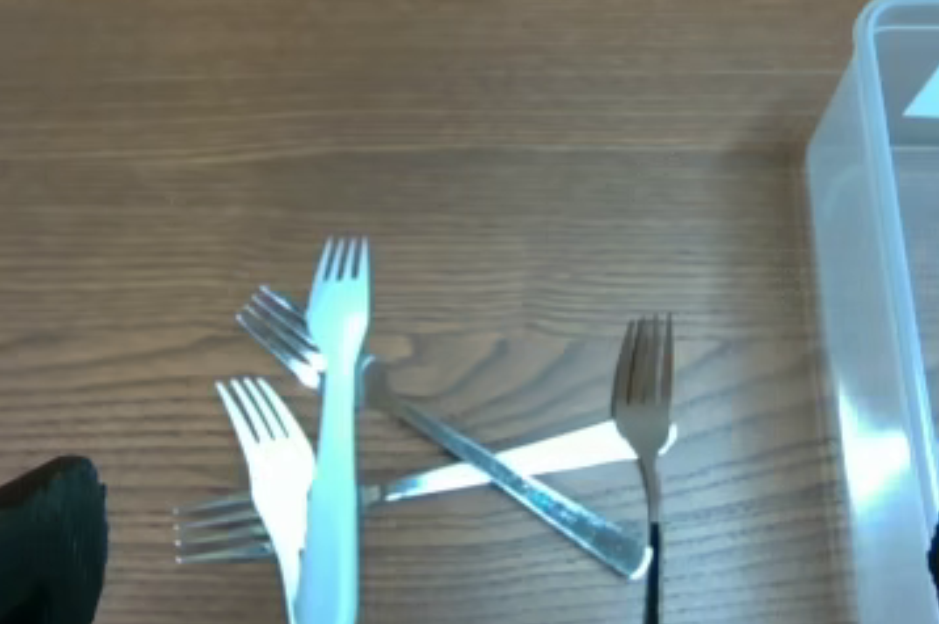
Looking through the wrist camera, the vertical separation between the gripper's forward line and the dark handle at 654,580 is 200 mm down.
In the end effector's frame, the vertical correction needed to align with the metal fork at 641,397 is 156 mm down.
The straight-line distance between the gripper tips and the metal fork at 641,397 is 265 mm.
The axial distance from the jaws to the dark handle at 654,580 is 155 mm.
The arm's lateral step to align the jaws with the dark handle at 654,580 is 49 mm to the right.
